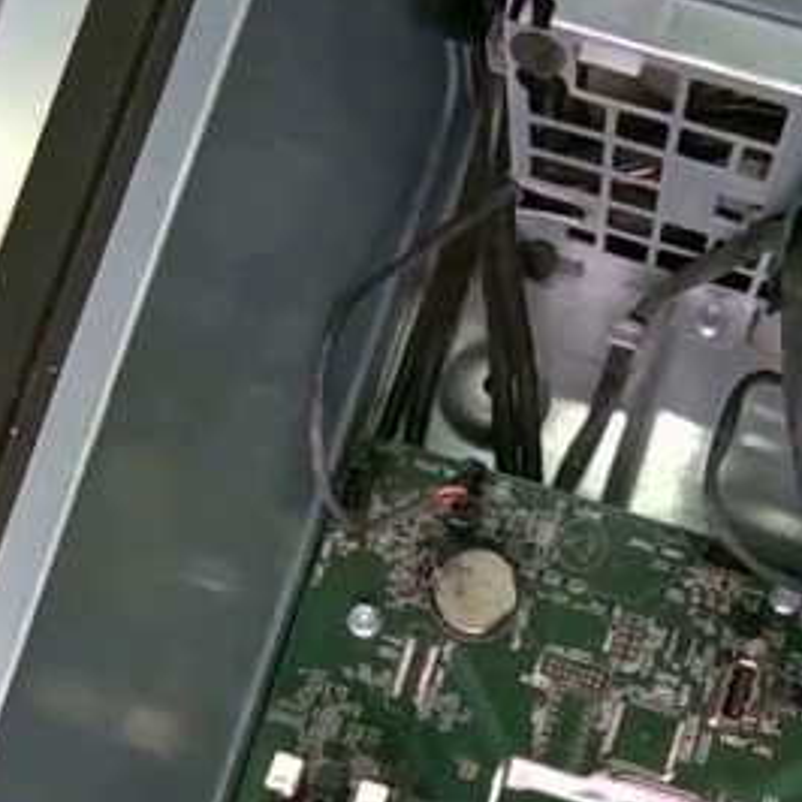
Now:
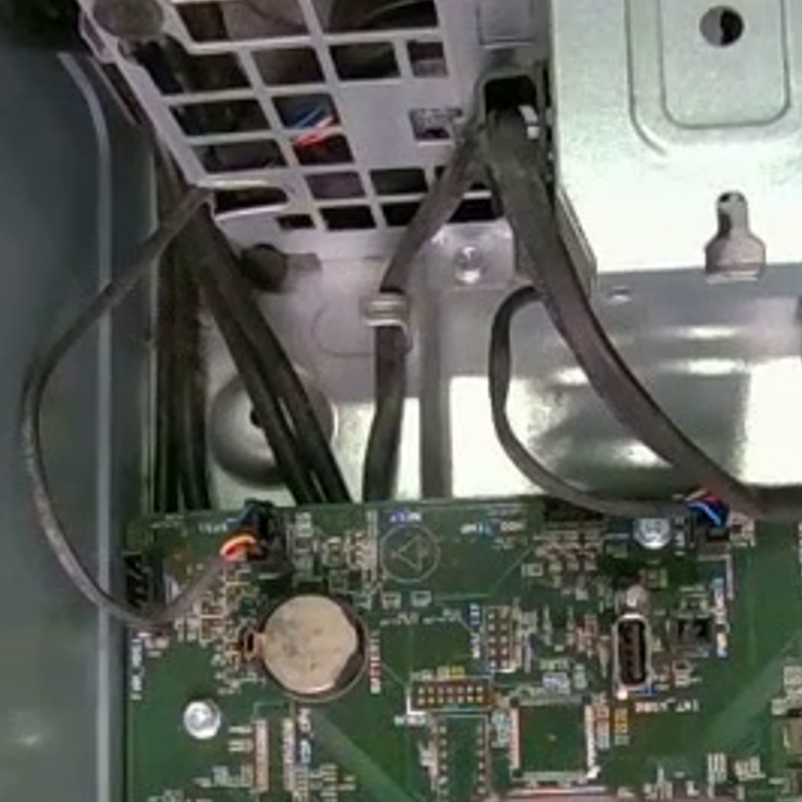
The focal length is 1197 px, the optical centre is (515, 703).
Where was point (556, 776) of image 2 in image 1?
[636, 769]
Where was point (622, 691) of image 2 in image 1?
[715, 720]
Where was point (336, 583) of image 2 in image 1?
[511, 548]
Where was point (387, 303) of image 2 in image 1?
[631, 329]
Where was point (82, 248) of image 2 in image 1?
[404, 200]
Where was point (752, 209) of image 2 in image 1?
out of view
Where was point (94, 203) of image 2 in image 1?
[424, 164]
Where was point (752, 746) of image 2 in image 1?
out of view
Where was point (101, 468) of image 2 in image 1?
[354, 386]
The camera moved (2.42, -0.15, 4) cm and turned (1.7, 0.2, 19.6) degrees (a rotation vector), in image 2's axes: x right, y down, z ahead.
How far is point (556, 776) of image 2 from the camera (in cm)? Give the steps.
In image 1: (636, 769)
Lens distortion: small
With the camera's turn undone = (636, 769) rotated by (-1.7, -0.2, -19.6) degrees = (653, 760)
Shift in x = 653 − 556 = 97 px
Pixels from centre = 653 − 515 = 138 px
Depth = (focal length × move right − pixels from centre × move ahead) / shift = (1197 × 2.42 − 138 × 4) / 97 = (2896.74 − 552) / 97 = 2344.74 / 97 = 24.2 cm
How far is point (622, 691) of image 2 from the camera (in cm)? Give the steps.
In image 1: (715, 720)
Lens distortion: small
With the camera's turn undone = (715, 720) rotated by (-1.7, -0.2, -19.6) degrees = (711, 687)
Shift in x = 711 − 622 = 89 px
Pixels from centre = 711 − 515 = 196 px
Depth = (focal length × move right − pixels from centre × move ahead) / shift = (1197 × 2.42 − 196 × 4) / 89 = (2896.74 − 784) / 89 = 2112.74 / 89 = 23.7 cm
